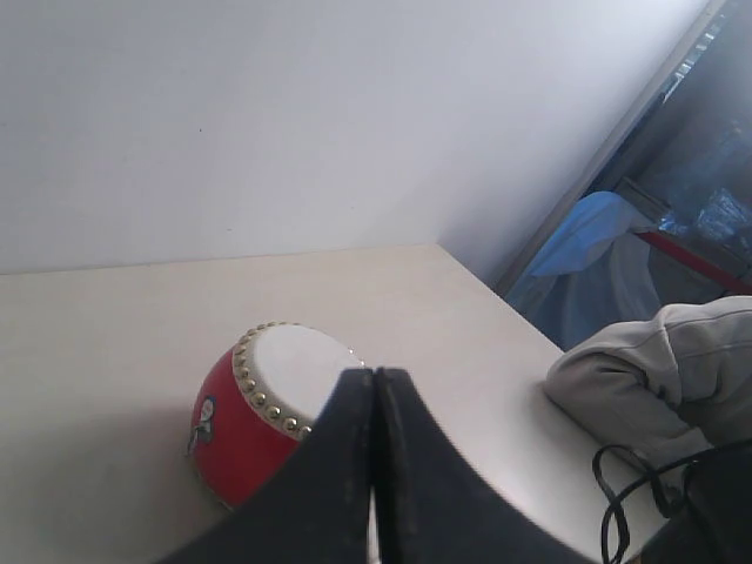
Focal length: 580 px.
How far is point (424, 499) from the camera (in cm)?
7.2
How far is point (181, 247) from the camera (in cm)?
63.9
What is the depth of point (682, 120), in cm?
279.4
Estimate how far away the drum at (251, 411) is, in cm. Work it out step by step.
Physical span ≈ 13.6 cm
Edge pixels: (199, 471), (320, 332)
Apparent span = √((320 - 199)² + (471 - 332)²) = 184 px
Distance = focal length · physical span / apparent span = 580 · 13.6 / 184 = 42.9 cm
